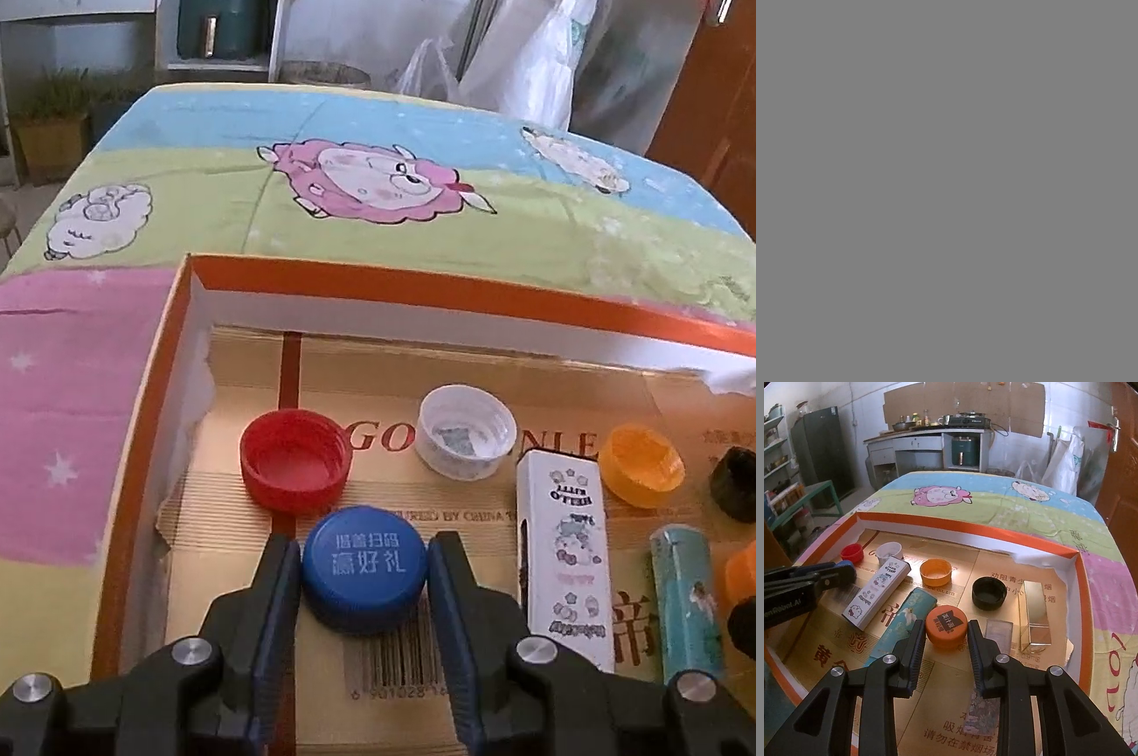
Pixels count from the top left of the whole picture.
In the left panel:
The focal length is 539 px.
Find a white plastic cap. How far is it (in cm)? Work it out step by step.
Position in the image: (469, 430)
Endpoints: (416, 422), (514, 446)
Size in pixels = sqrt((514 - 416)^2 + (446 - 422)^2) = 101 px
Actual size: about 3.1 cm
Depth = focal length * actual size / size in pixels = 539 * 3.1 / 101 = 16.5 cm
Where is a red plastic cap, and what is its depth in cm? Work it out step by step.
Position in the image: (295, 457)
Endpoints: (248, 493), (345, 430)
Size in pixels = sqrt((345 - 248)^2 + (493 - 430)^2) = 116 px
Actual size: about 3.2 cm
Depth = focal length * actual size / size in pixels = 539 * 3.2 / 116 = 14.9 cm
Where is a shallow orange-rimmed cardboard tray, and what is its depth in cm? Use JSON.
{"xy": [510, 301], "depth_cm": 18.3}
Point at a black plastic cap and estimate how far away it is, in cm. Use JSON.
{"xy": [746, 484], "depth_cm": 16.6}
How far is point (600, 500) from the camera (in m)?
0.143
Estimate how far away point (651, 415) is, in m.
0.195
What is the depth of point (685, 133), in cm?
72.4
